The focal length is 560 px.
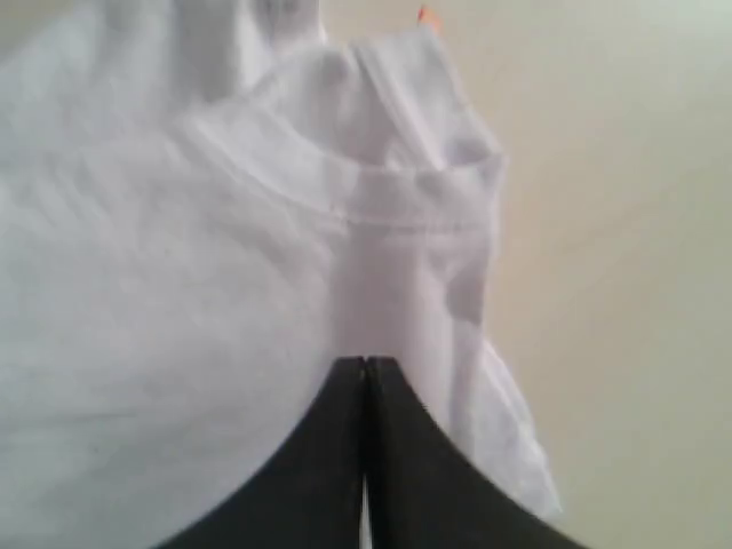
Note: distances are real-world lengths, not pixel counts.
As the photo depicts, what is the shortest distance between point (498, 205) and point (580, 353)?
7.0 cm

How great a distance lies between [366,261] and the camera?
0.226 m

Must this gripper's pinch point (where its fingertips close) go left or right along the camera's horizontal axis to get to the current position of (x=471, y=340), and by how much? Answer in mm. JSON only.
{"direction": "right", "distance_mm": 42}

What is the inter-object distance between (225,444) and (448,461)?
16.6cm

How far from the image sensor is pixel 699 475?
241 mm

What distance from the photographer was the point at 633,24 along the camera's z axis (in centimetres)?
23.7

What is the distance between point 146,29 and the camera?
0.215 meters

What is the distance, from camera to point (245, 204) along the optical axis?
0.716 feet

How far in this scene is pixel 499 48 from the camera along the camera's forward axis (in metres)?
0.232

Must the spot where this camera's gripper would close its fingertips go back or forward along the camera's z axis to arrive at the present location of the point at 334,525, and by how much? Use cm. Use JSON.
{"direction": "back", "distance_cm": 5.8}

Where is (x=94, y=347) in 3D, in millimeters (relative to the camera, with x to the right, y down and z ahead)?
(-102, 37, 214)

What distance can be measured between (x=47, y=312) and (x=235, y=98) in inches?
4.20

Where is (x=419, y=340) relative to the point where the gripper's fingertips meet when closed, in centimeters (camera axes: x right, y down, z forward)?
(2.1, 0.5, 10.7)

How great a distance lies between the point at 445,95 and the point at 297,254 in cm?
8.8

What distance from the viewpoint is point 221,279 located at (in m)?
0.221

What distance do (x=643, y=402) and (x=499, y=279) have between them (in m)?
0.080

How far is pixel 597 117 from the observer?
0.237m

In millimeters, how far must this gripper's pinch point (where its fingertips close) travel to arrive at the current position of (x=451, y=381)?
116

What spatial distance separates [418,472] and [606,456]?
195 mm

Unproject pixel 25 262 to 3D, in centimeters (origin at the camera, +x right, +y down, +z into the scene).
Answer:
(-12.5, 0.5, 21.1)

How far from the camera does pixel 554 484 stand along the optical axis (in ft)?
0.765

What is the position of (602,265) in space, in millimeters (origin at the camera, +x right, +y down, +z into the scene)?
(98, 7, 234)
